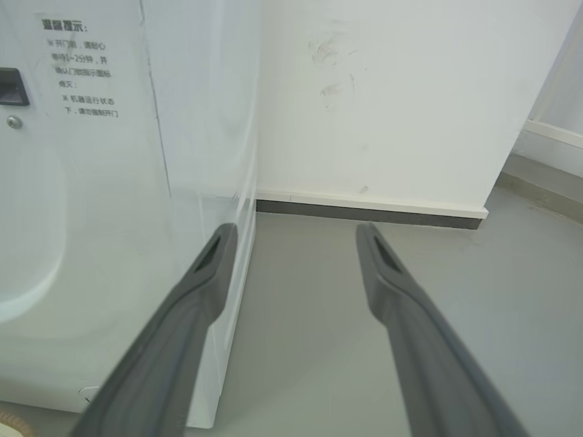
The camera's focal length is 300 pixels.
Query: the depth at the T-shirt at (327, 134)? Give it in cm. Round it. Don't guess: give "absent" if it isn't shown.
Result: absent
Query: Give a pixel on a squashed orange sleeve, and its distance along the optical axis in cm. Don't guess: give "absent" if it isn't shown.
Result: absent
